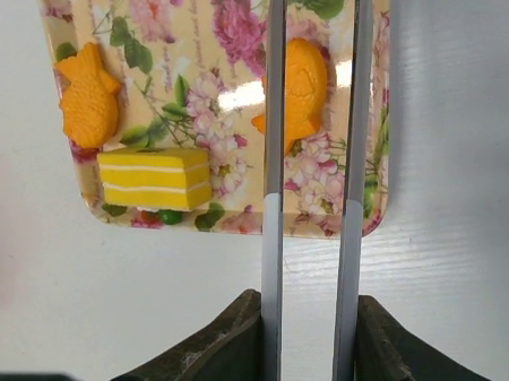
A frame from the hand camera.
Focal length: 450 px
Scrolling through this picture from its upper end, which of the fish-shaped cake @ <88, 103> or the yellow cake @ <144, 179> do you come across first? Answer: the fish-shaped cake
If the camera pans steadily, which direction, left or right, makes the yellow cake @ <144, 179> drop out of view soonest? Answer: right
